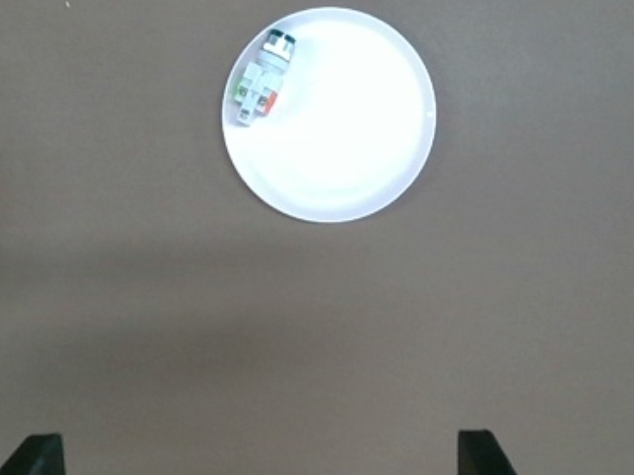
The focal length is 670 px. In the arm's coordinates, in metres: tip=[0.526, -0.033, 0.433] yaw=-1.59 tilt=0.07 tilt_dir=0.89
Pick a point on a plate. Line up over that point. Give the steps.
Plate: at (341, 143)
Going straight down, the gripper lands at: (314, 231)
Gap right in the picture ≈ 0.025 m
Gap up in the picture ≈ 0.079 m
Picture right, in the arm's axes = (cos(yaw), sin(yaw)) = (cos(-1.59), sin(-1.59)) = (-0.019, -1.000)
Picture up, in the arm's axes = (-sin(yaw), cos(yaw)) = (1.000, -0.019)
Move = gap right · picture right + gap up · picture up = 0.025 · (-0.019, -1.000) + 0.079 · (1.000, -0.019) = (0.079, -0.027) m
New position = tip + move = (0.526, -0.033) + (0.079, -0.027) = (0.605, -0.060) m
Distance to move = √(0.079² + (-0.027)²) = 0.083 m
Already lined up (within 0.02 m)? 0.083 ≥ 0.02, so no
